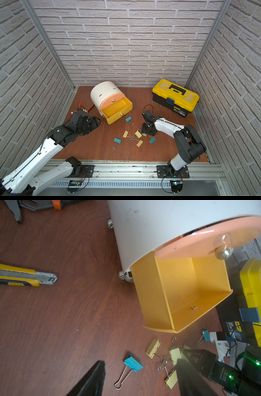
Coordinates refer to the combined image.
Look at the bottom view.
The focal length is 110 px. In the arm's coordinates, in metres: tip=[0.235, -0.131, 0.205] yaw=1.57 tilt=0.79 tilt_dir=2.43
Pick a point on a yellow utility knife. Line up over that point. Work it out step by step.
Yellow utility knife: pixel (18, 276)
Going straight down, the gripper lands at: (96, 331)
Offset right in the image ≈ -0.130 m
Offset up in the image ≈ 0.099 m
Image right, in the arm's axes = (cos(yaw), sin(yaw)) = (cos(1.57), sin(1.57)) = (0.001, 1.000)
Image up, in the arm's axes = (-sin(yaw), cos(yaw)) = (-1.000, 0.001)
Move = offset right × image right + offset up × image up = -0.130 × (0.001, 1.000) + 0.099 × (-1.000, 0.001) = (-0.099, -0.130) m
Goal = tip + move = (0.235, -0.131) + (-0.099, -0.130) = (0.136, -0.261) m
Distance to move = √((-0.099)² + (-0.130)²) = 0.163 m
Already lined up (within 0.02 m)? 0.163 ≥ 0.02, so no
